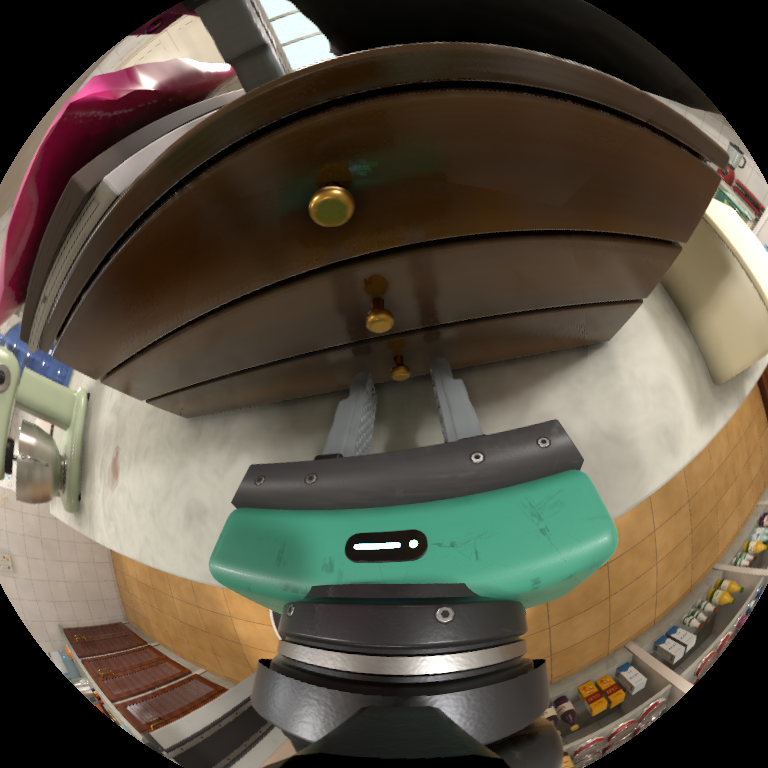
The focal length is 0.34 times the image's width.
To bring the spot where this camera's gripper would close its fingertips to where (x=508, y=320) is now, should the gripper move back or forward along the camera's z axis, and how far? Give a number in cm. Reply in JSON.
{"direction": "back", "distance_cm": 3.1}

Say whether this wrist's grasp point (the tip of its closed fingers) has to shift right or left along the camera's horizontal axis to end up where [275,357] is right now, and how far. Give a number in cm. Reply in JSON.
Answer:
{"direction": "left", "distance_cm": 7.6}

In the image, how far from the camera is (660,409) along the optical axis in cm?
13.4

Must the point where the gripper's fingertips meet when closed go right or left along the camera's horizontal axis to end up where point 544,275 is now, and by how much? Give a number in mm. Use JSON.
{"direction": "right", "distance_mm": 63}

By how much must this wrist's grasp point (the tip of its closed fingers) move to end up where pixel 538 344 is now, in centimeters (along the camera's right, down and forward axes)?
(9.9, -2.5, -0.2)

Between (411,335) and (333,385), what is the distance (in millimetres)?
79

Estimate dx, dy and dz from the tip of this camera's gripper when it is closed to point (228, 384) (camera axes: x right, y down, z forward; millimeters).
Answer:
(-126, 4, 5)

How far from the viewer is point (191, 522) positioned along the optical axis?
19.0 cm

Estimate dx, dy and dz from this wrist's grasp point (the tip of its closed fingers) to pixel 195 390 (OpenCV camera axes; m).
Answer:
(-0.162, 0.009, 0.006)

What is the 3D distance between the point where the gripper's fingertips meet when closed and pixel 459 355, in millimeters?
42

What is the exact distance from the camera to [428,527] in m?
0.05

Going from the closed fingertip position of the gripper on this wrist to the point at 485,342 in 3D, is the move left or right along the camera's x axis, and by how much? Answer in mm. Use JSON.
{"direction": "right", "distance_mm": 52}

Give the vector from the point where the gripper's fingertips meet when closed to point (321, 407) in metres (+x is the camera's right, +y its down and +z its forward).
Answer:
(-0.061, 0.022, 0.039)

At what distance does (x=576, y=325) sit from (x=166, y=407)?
0.36 meters

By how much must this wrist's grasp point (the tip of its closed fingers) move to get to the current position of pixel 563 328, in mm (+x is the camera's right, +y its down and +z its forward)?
(109, -34, -21)

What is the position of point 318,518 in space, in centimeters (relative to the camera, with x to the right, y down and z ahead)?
(-1.7, 3.6, 6.1)

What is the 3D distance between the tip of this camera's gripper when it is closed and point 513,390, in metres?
0.08

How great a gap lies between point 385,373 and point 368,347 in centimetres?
3.9

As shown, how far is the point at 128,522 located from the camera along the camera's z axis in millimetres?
207

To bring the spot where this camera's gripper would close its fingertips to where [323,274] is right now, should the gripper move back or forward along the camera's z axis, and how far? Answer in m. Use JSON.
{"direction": "back", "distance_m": 0.072}
